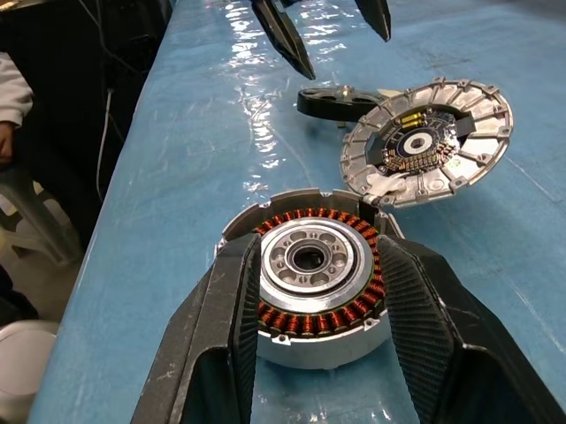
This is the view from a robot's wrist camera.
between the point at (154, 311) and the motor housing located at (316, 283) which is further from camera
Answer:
the point at (154, 311)
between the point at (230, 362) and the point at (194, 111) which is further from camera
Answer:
the point at (194, 111)
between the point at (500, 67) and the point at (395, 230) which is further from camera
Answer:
the point at (500, 67)
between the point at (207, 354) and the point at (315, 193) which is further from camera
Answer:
the point at (315, 193)
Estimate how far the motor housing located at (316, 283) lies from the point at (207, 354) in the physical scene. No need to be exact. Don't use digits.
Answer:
ten centimetres
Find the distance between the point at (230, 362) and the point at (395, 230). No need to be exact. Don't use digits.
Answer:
twelve centimetres
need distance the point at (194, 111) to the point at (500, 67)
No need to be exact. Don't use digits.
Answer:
thirty-two centimetres
